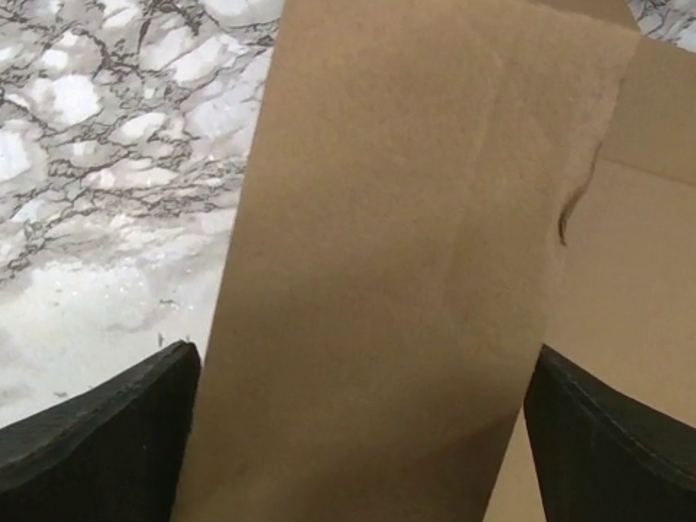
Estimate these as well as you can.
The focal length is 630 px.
sensor-to-point (673, 454) distance (millimeters): 78
sensor-to-point (518, 380) distance (millimeters): 116
sensor-to-paper box at (392, 284) distance (millimeters): 114
sensor-to-point (425, 164) distance (millimeters): 110
sensor-to-point (197, 129) distance (millimeters): 294
sensor-to-point (614, 340) distance (millimeters): 314
sensor-to-point (473, 315) distance (millimeters): 114
